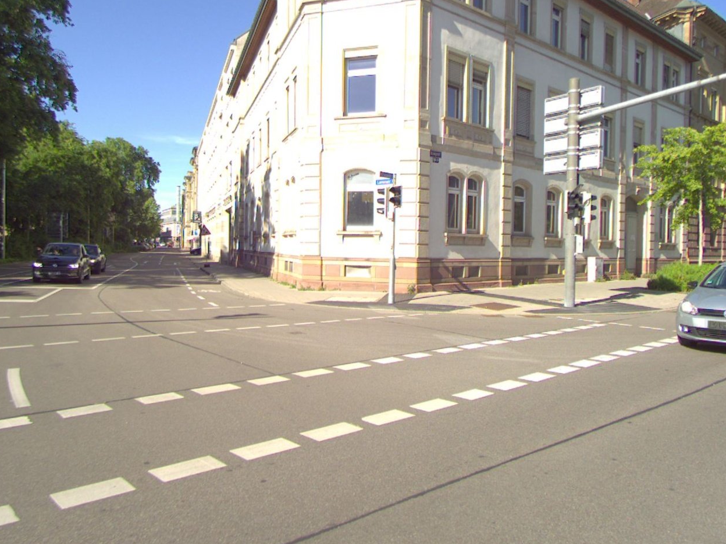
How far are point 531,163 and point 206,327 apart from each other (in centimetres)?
1657

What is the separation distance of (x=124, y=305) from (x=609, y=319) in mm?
11294

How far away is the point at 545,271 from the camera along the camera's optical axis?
24.1m

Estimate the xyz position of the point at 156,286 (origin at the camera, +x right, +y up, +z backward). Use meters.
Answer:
(-7.34, -0.49, -19.99)

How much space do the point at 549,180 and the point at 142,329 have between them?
18632 mm

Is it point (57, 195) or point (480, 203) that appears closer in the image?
point (480, 203)

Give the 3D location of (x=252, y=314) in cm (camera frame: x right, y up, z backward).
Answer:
(-245, -91, -1269)

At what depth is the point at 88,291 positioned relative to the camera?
1666 centimetres

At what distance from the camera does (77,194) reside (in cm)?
5001

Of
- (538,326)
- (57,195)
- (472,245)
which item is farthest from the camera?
(57,195)

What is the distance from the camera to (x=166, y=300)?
15334 millimetres

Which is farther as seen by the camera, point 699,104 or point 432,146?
point 699,104

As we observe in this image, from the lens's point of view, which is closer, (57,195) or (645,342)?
(645,342)

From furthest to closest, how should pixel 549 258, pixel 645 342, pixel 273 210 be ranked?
pixel 273 210 → pixel 549 258 → pixel 645 342

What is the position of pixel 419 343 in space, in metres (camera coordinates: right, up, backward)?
(0.88, -1.09, -9.42)

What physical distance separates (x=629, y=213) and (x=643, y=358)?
890 inches

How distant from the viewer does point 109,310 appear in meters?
12.4

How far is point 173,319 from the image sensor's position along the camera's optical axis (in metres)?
11.2

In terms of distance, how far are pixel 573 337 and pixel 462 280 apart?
933 cm

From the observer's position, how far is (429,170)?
18.4m

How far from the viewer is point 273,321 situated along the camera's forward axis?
11.6 metres

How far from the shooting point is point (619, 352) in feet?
30.0

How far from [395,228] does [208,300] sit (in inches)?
221
